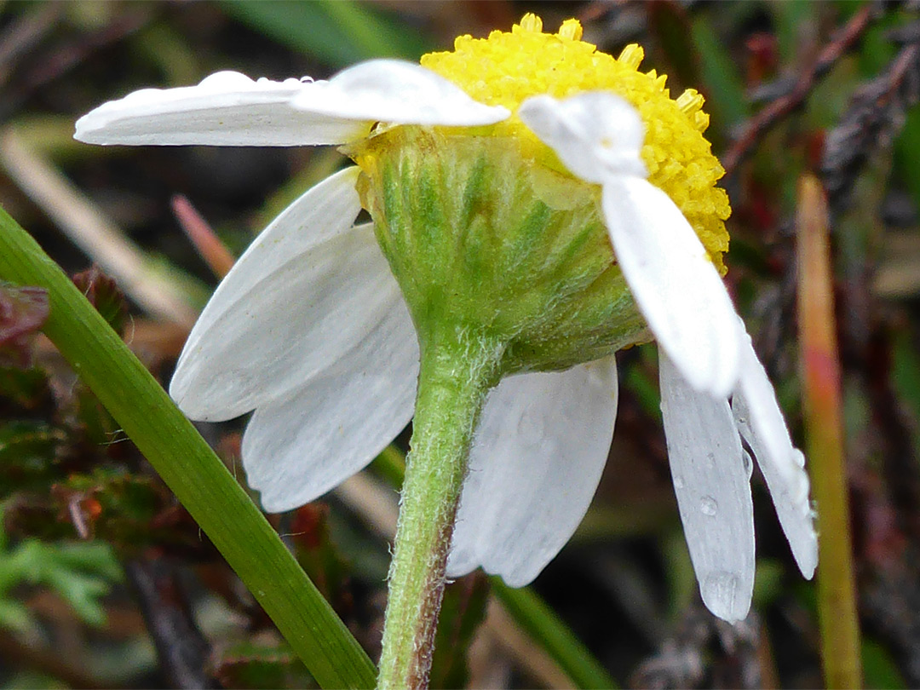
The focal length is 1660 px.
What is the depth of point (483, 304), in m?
0.042
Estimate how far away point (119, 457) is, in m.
0.051
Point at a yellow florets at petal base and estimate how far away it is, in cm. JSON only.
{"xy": [595, 71], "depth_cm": 4.3}
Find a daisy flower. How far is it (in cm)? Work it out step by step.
Pixel: (485, 290)
Edge pixels: (126, 98), (805, 473)
Size in pixels = sqrt((805 - 126)**2 + (473 - 98)**2) = 776 px
Actual size ~ 2.0 cm
Distance from the camera = focal length * actual size / size in pixels = 1660 * 2.0 / 776 = 4.3 cm
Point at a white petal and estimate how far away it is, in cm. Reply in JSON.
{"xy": [218, 116], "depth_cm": 4.2}
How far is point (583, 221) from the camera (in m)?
0.041
